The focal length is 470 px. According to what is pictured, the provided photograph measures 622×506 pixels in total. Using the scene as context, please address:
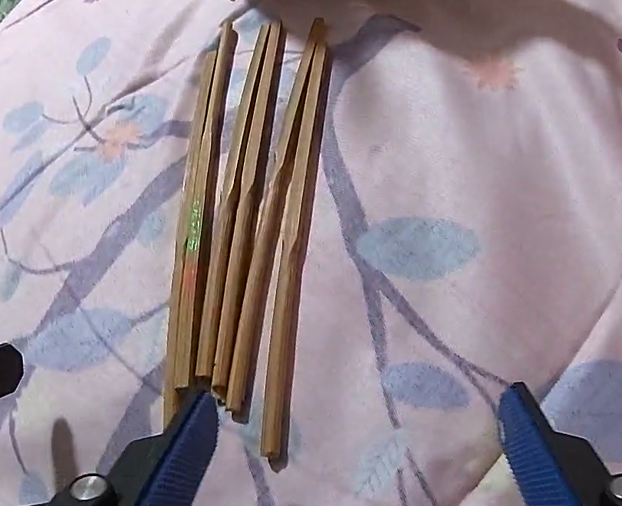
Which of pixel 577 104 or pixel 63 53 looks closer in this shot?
pixel 577 104

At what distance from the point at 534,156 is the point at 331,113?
3.68 inches

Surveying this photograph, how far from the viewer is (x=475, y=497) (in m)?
0.123

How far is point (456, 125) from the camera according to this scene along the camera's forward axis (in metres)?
0.196

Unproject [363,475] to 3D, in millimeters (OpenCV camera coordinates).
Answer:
(15, 69, 134)

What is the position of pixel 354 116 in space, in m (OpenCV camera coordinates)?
(0.019, -0.062, 0.209)

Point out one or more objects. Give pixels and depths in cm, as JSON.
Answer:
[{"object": "pink floral tablecloth", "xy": [551, 210], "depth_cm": 16.7}]

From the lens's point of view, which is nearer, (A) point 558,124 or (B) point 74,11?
(A) point 558,124

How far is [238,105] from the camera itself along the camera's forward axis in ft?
0.738

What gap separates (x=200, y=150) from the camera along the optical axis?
21.1 centimetres

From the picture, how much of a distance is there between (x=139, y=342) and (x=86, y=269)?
4.8cm

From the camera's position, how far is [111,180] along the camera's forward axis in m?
0.216

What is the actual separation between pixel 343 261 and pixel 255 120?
0.086 metres

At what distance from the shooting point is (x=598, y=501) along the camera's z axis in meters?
0.062

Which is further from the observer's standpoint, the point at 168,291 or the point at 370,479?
the point at 168,291

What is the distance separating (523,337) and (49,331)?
0.188 m

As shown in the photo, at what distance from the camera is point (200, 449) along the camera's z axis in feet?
0.336

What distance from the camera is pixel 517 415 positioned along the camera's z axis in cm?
10.0
